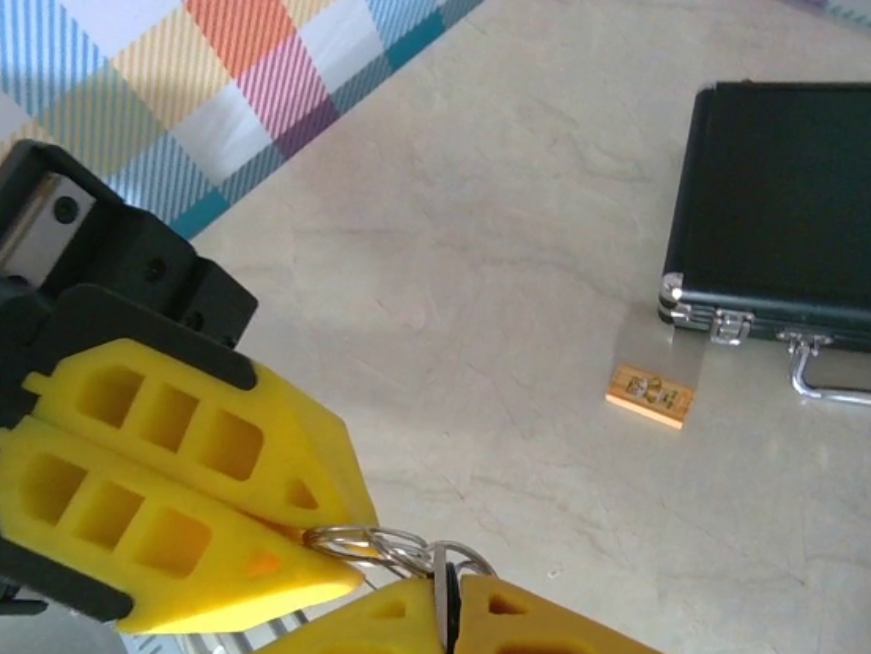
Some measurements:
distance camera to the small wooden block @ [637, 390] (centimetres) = 46.6
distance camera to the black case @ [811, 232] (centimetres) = 42.8
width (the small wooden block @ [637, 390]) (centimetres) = 3.2
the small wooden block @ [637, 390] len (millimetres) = 59
